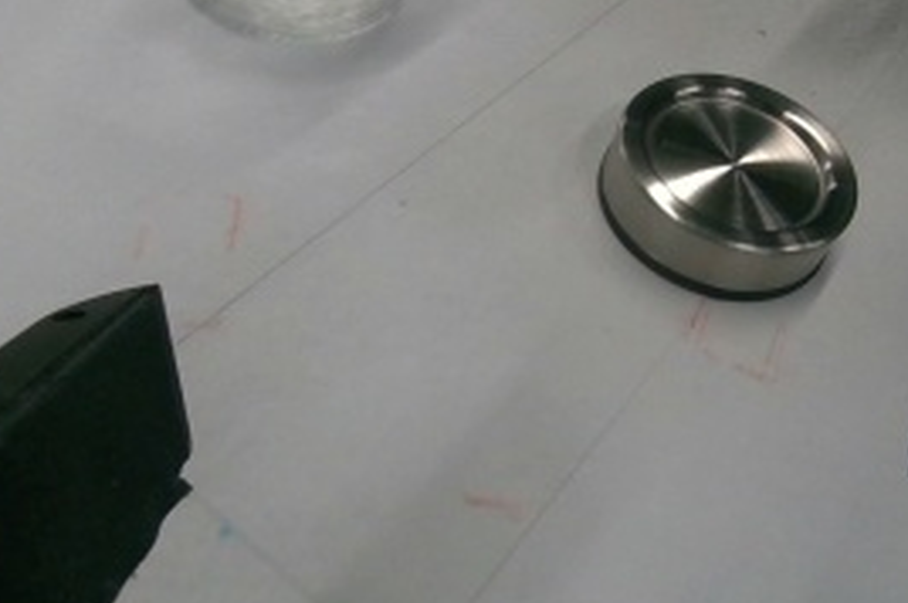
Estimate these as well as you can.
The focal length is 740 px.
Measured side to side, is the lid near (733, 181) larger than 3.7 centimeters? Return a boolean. true
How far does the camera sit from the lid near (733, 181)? 20.6 centimeters
